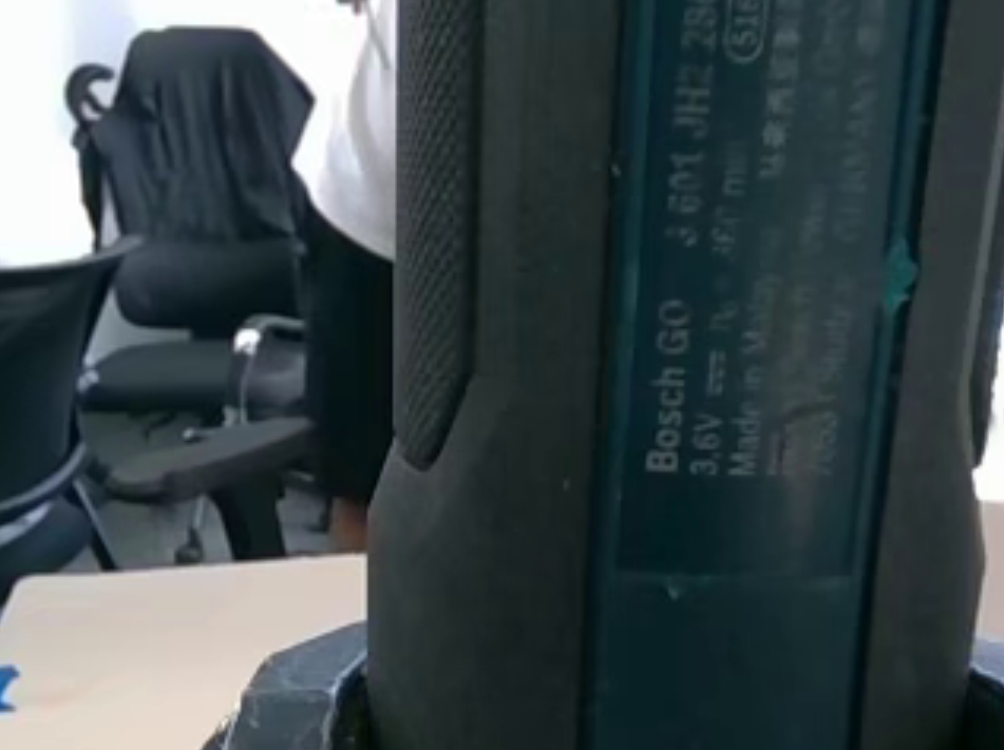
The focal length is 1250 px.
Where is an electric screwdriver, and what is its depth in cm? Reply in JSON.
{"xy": [723, 17], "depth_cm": 5.7}
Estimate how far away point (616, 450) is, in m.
0.062
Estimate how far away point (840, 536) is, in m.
0.063
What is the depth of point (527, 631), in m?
0.065
